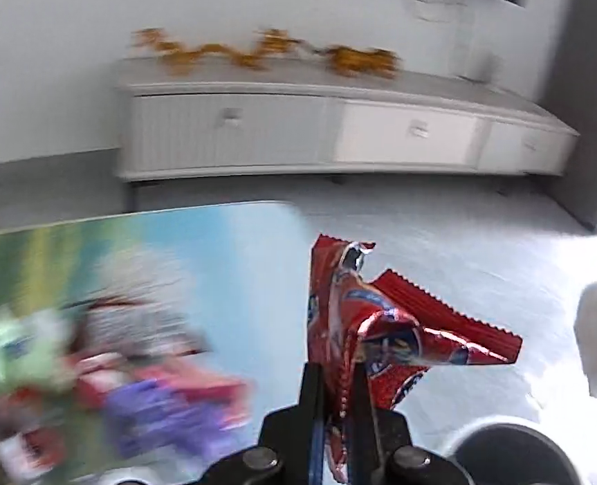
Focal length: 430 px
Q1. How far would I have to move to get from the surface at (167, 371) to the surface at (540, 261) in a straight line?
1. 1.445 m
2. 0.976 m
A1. 1. 1.445 m

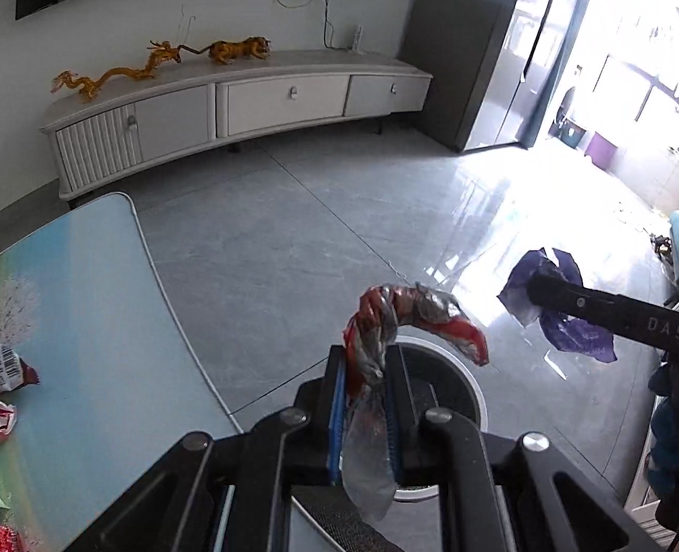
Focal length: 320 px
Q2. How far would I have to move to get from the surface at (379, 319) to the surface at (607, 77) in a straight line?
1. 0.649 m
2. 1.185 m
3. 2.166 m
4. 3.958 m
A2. 4. 3.958 m

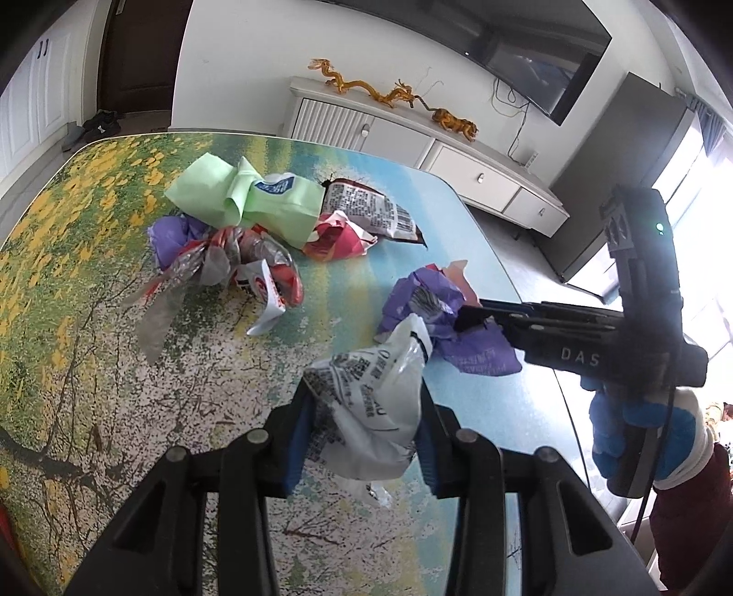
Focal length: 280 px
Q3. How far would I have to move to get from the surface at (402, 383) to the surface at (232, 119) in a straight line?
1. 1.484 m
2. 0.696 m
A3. 1. 1.484 m

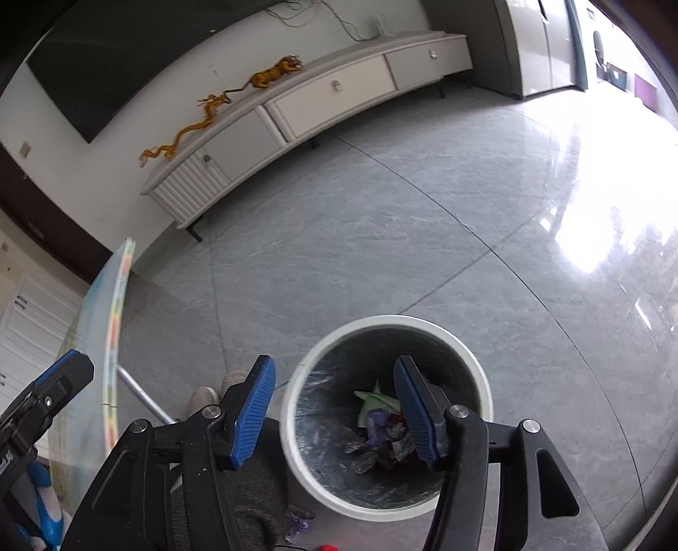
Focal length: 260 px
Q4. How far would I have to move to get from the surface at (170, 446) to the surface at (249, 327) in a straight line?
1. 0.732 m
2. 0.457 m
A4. 1. 0.732 m

